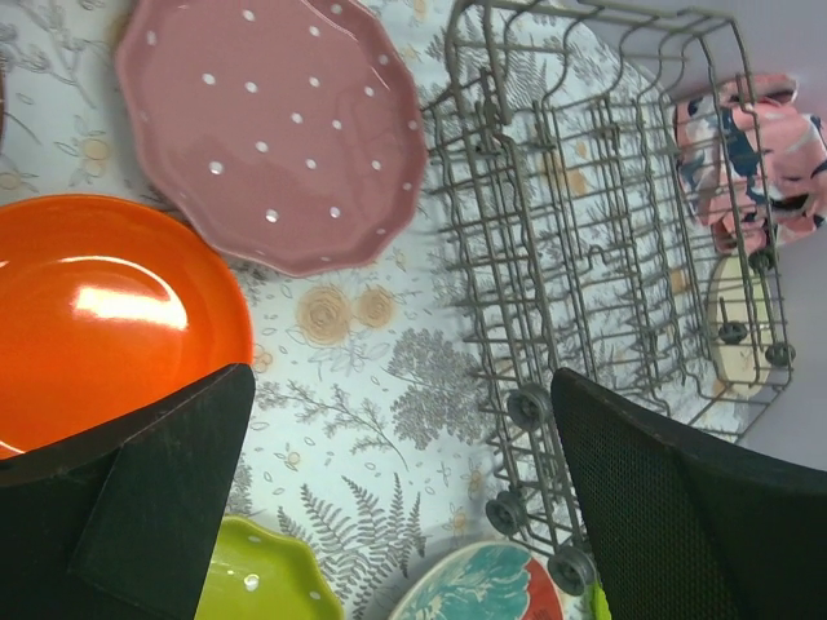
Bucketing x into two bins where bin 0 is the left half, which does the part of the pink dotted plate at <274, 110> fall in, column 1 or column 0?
column 0
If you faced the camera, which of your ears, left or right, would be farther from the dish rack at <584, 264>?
right
